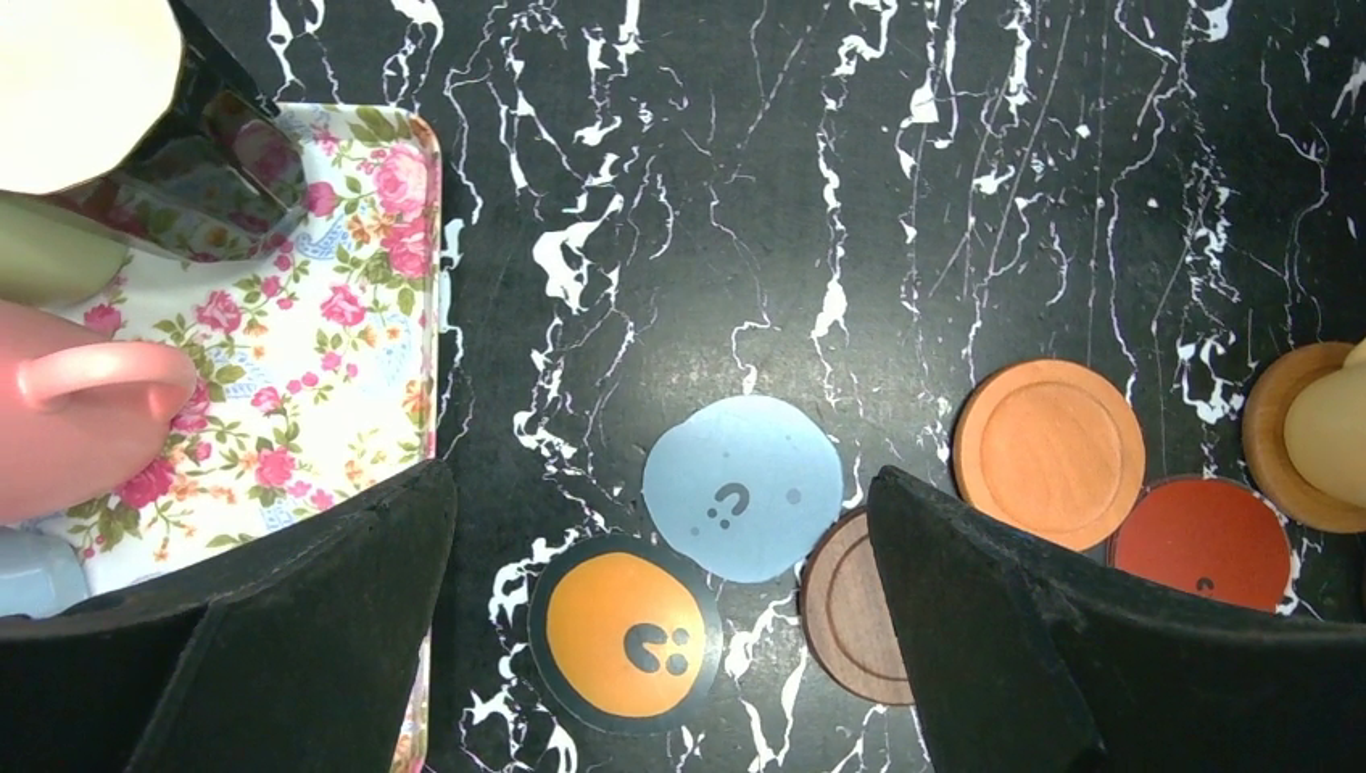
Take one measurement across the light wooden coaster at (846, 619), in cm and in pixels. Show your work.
Real size ≈ 7.4 cm
Edge pixels: (826, 536), (868, 700)
Apparent size = √((868 − 826)² + (700 − 536)²) = 169 px
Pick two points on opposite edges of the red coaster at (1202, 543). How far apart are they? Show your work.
Real size ≈ 8.0 cm
Edge pixels: (1130, 515), (1288, 559)
Apparent size = √((1288 − 1130)² + (559 − 515)²) = 164 px
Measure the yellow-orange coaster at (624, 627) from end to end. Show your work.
Real size ≈ 8.6 cm
Edge pixels: (625, 537), (625, 731)
Apparent size = 731 − 537 = 194 px
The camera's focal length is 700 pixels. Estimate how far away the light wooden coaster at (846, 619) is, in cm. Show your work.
Depth = focal length × real size ÷ apparent size = 700 × 7.4 ÷ 169 = 30.7 cm
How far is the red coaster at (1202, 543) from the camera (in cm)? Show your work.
Depth = focal length × real size ÷ apparent size = 700 × 8.0 ÷ 164 = 34.1 cm
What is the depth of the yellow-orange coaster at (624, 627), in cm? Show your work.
Depth = focal length × real size ÷ apparent size = 700 × 8.6 ÷ 194 = 31.0 cm
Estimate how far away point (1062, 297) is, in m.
0.330
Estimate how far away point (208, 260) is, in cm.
28.0
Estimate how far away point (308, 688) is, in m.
0.090
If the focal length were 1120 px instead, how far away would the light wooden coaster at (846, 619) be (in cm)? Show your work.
Depth = focal length × real size ÷ apparent size = 1120 × 7.4 ÷ 169 = 49.0 cm
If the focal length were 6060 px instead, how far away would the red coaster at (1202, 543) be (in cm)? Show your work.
Depth = focal length × real size ÷ apparent size = 6060 × 8.0 ÷ 164 = 295.6 cm
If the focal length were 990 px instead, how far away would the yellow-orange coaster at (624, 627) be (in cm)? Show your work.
Depth = focal length × real size ÷ apparent size = 990 × 8.6 ÷ 194 = 43.9 cm
